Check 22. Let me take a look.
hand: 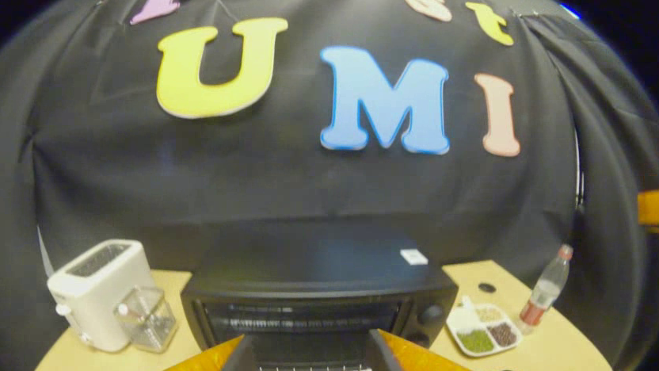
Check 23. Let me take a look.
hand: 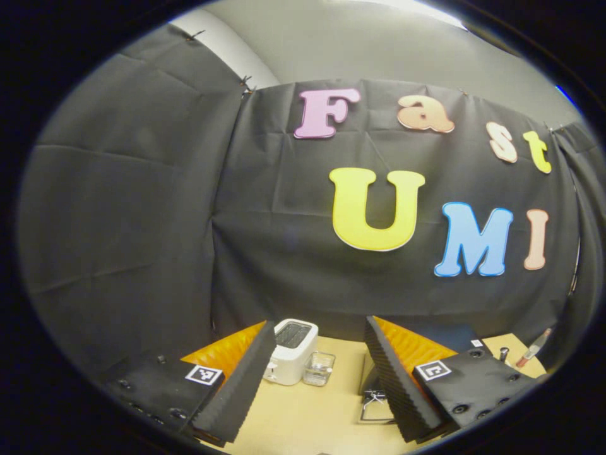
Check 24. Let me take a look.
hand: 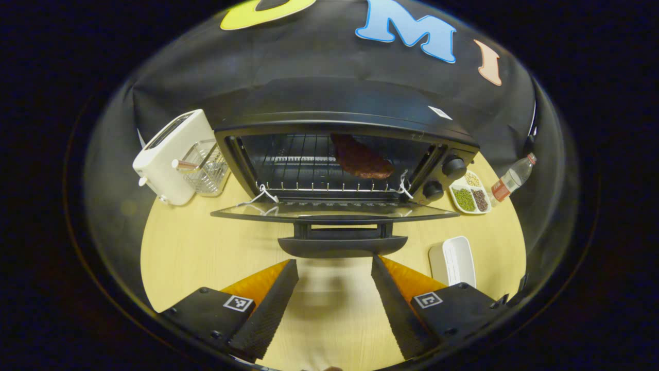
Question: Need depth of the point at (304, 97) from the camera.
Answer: 7.4 inches

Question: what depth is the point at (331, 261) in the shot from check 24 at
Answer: 9.5 inches

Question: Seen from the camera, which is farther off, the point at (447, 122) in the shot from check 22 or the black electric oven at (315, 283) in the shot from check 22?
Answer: the point at (447, 122) in the shot from check 22

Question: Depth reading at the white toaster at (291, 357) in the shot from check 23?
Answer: 16.3 inches

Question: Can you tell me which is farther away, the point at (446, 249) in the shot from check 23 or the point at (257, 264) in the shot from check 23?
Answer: the point at (257, 264) in the shot from check 23

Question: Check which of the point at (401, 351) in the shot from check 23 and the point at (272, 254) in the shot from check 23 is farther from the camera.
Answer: the point at (272, 254) in the shot from check 23

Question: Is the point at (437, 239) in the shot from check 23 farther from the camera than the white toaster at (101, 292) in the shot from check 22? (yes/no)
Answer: yes

